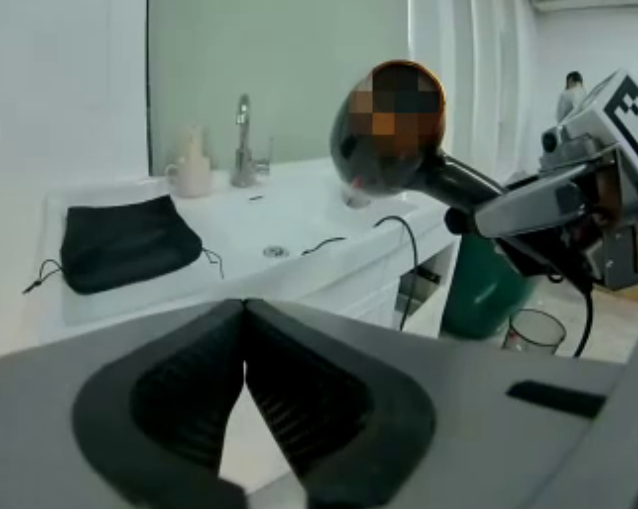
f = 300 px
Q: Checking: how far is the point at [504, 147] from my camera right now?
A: 279.6 cm.
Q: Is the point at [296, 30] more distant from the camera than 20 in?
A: Yes.
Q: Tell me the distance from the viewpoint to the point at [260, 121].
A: 96.6 cm.
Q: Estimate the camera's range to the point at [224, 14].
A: 71.6 cm.
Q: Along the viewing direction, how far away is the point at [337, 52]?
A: 112.4 cm.
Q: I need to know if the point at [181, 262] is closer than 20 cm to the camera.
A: No.
